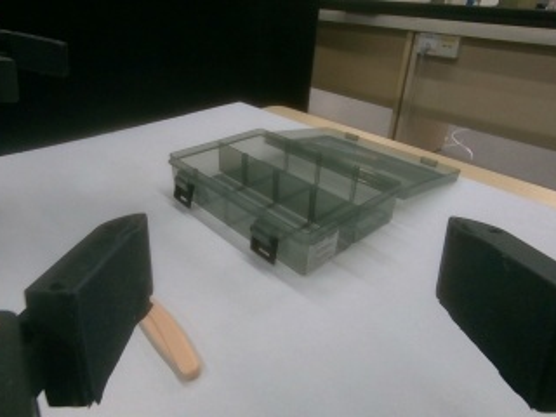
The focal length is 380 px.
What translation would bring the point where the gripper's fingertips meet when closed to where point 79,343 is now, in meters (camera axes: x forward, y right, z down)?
(-0.050, -0.037, 0.016)

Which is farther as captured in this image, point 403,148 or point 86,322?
point 403,148

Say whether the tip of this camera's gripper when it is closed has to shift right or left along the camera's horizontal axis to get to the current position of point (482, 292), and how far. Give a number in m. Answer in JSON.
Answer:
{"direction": "right", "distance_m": 0.042}

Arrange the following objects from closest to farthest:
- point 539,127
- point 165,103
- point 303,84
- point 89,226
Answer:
point 89,226
point 165,103
point 539,127
point 303,84

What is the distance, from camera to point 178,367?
216 millimetres

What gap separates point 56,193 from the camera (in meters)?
0.391

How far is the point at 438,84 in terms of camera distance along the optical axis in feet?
5.062

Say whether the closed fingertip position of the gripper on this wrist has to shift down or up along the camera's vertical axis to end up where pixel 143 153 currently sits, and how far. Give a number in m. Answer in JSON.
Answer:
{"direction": "up", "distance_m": 0.078}

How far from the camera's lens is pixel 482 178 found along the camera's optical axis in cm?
48.9

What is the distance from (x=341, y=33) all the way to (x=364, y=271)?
1834mm

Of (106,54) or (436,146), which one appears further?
(436,146)

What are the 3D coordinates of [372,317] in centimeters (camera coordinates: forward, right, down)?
(26.3, 6.5, 7.5)

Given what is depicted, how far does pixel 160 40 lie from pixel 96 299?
926 millimetres

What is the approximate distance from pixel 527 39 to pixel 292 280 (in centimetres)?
127.1

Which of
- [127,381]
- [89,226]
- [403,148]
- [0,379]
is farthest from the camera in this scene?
[403,148]

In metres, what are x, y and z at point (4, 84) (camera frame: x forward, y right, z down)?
(0.200, -0.151, -0.069)

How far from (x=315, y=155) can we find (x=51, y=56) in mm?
260

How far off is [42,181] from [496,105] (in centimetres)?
136.6

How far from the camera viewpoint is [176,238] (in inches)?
12.97

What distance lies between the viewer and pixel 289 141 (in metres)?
0.440

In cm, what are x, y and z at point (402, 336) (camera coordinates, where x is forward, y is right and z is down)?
(25.0, 8.1, 8.3)

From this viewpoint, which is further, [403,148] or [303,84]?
[303,84]

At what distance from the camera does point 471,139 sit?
216.3 cm

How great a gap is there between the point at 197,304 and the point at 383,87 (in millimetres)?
1774

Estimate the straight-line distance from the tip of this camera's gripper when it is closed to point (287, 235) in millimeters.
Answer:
171

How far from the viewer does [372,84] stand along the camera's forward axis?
1853 mm

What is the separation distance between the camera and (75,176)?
426 millimetres
